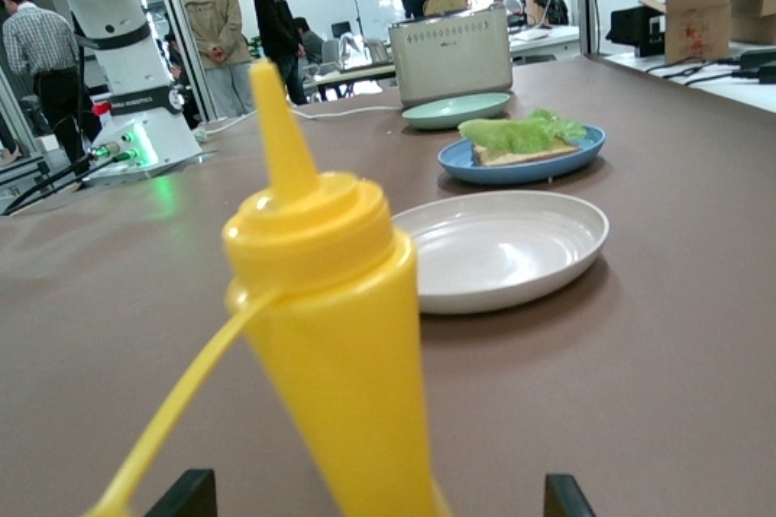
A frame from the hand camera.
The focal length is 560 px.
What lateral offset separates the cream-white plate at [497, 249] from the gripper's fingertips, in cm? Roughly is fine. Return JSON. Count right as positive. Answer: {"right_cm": 7}
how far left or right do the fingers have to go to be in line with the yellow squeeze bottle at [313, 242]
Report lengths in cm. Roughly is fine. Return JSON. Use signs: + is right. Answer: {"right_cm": -1}
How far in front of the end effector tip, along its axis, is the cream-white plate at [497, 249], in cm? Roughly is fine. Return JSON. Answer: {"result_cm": 29}
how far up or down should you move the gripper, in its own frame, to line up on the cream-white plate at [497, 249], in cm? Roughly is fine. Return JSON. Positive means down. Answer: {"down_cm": -5}
